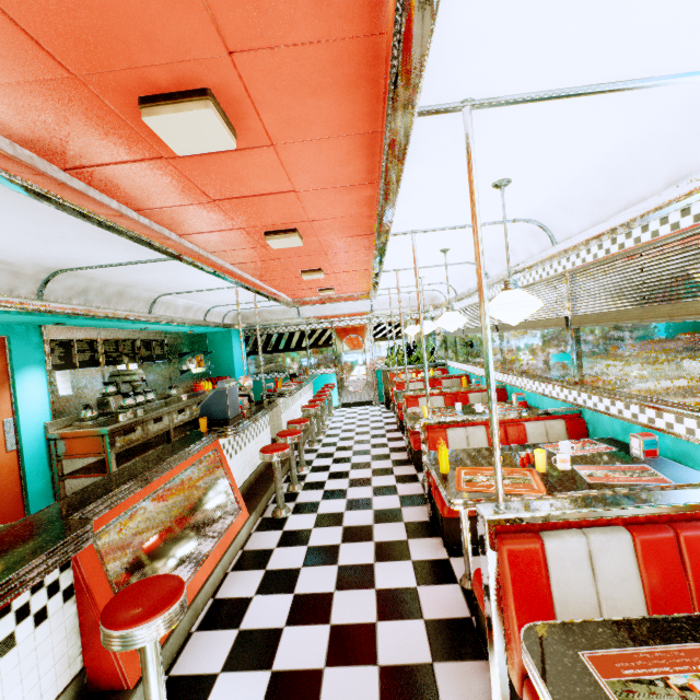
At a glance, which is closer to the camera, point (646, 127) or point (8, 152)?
point (8, 152)

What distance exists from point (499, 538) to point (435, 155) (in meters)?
2.20

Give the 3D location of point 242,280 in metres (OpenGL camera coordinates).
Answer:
(-1.60, 1.03, -5.18)

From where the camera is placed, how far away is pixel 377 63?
5.14 feet

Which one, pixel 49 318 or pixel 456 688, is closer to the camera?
pixel 456 688

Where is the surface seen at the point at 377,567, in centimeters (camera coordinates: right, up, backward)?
(25, -192, -309)

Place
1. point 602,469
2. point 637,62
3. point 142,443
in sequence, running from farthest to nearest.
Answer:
point 142,443, point 602,469, point 637,62

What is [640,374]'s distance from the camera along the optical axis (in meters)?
2.85

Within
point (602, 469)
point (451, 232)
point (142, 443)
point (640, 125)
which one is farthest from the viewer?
point (142, 443)

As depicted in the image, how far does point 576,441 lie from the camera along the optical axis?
3.17 m

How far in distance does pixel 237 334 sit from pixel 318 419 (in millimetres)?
4287

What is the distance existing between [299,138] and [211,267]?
98.5 inches

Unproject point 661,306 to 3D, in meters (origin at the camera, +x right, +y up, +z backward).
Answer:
(2.22, 0.31, -2.50)

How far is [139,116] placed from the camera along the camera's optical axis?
1.76m

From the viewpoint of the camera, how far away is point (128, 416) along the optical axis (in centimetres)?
544

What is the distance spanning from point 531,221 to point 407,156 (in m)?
2.11

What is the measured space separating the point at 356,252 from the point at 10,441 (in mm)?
5045

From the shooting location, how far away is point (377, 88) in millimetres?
1717

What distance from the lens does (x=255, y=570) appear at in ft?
10.5

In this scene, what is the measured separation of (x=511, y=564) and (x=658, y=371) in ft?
6.80

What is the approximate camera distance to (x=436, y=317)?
10133 millimetres

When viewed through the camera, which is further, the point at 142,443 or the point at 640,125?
the point at 142,443

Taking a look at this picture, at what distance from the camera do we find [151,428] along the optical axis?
18.8 ft
